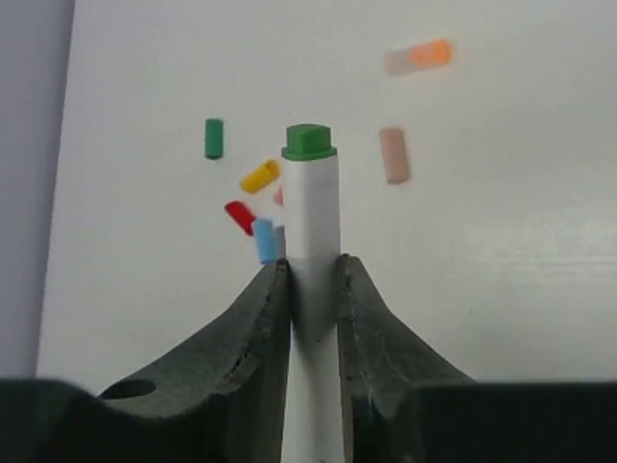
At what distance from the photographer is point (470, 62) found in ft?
1.02

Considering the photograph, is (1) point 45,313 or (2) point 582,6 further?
(1) point 45,313

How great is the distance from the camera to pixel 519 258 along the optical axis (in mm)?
283

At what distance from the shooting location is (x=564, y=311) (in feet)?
0.87

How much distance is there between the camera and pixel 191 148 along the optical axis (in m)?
0.51

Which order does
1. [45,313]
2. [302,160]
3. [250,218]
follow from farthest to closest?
[45,313] > [250,218] > [302,160]

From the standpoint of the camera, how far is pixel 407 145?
1.109 ft

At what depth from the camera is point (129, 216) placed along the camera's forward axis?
1.879 feet

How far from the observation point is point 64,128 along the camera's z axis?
0.71 meters

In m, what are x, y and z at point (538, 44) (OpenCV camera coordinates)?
(0.110, -0.090, 0.284)

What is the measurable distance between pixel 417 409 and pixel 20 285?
0.74 m

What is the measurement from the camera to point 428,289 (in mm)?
320

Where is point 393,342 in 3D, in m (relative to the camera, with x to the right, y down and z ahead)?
(0.013, 0.017, 0.093)

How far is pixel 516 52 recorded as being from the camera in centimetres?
29.2

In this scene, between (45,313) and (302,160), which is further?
(45,313)

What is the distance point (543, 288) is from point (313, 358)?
16.5 centimetres

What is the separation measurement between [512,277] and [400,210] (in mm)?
77

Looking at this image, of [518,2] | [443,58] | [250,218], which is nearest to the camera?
[518,2]

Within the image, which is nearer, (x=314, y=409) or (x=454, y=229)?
(x=314, y=409)

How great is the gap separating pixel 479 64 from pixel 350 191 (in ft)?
0.35

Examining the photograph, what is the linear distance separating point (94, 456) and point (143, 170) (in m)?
0.55

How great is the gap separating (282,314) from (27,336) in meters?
0.67

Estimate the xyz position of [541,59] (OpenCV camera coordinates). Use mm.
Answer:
(111, -81, 282)
